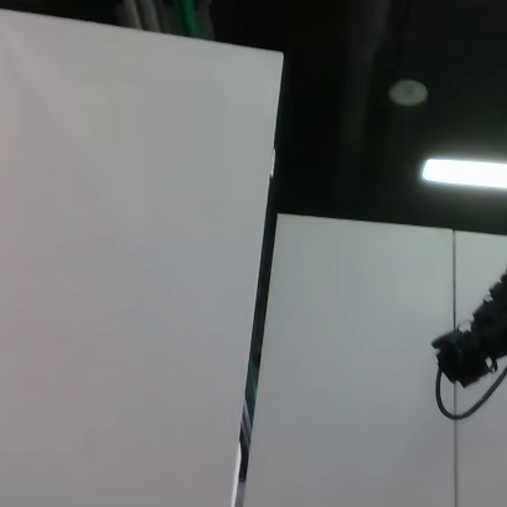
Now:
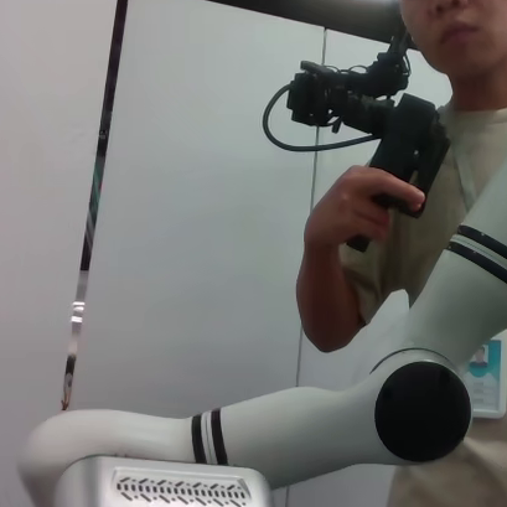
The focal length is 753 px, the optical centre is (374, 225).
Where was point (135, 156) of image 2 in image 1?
[287, 373]
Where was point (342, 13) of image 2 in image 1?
[473, 209]
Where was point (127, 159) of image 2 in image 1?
[279, 376]
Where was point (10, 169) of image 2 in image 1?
[176, 400]
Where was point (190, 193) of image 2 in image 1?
[338, 404]
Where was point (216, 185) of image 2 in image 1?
[362, 393]
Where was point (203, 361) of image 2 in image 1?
out of view
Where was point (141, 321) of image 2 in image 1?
out of view
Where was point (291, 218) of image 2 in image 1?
[439, 421]
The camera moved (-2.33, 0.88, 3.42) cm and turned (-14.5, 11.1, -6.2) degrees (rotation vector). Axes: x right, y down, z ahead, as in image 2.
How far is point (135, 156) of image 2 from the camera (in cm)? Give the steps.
In image 1: (287, 373)
Lens distortion: small
Corrected for the turn = (287, 373) rotated by (14.5, -11.1, 6.2) degrees = (130, 164)
Shift in y = 164 − 156 = 8 px, too small to triangulate
Depth by eye ≈ 122.8 cm
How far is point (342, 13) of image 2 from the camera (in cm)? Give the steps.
In image 1: (473, 209)
Lens distortion: small
Corrected for the turn = (473, 209) rotated by (14.5, -11.1, 6.2) degrees = (339, 17)
Shift in y = 17 − 13 = 4 px, too small to triangulate
Depth by eye ≈ 334.7 cm
